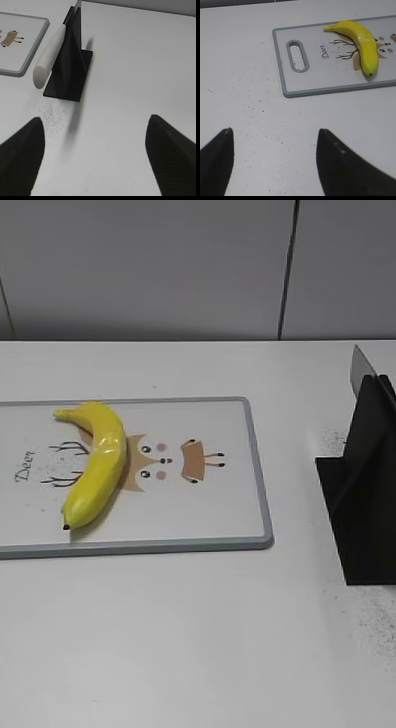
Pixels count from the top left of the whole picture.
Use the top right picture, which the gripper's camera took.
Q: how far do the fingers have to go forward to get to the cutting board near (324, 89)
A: The cutting board near (324, 89) is 11.2 in ahead.
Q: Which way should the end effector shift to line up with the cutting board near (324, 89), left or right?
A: Right.
